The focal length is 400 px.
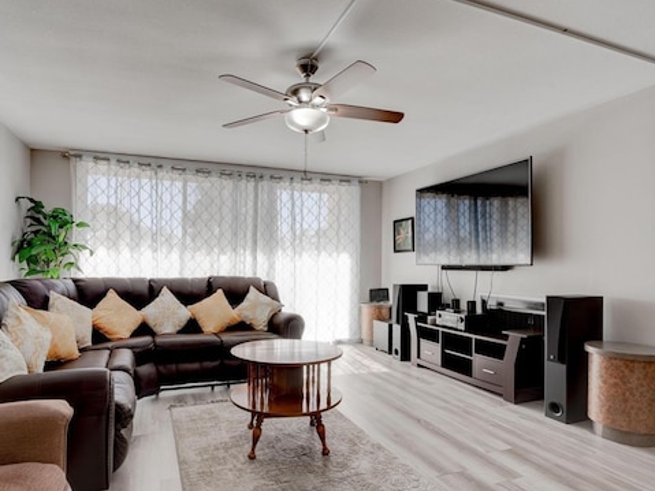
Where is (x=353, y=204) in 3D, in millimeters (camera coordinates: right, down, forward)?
(356, -576, 5769)

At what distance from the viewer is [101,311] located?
3.40 meters

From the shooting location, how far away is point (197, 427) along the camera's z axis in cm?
267

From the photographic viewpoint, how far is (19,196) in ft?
13.1

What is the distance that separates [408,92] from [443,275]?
248 cm

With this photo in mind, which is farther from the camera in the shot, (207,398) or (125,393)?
(207,398)

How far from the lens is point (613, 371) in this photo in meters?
2.66

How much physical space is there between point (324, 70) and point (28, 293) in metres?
2.66

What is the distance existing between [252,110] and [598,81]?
2.48 m

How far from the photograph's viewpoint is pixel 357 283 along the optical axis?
5.77 m

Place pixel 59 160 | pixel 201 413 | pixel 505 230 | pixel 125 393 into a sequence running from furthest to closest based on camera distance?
pixel 59 160 → pixel 505 230 → pixel 201 413 → pixel 125 393

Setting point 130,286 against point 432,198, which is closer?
point 130,286

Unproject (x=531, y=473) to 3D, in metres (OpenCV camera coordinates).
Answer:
(1.09, 1.24, 2.17)

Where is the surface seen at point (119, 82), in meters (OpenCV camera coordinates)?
(-1.46, -1.13, 2.77)

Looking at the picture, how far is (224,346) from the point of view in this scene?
11.4ft

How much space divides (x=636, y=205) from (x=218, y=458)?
331cm

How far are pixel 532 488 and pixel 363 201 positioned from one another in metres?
4.42

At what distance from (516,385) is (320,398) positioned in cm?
180

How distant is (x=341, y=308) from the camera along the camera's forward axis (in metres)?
5.67

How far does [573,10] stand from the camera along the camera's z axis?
81.4 inches

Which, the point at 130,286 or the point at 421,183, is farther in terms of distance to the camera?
the point at 421,183

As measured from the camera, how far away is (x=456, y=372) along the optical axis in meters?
3.95

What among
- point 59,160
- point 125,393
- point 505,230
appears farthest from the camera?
point 59,160
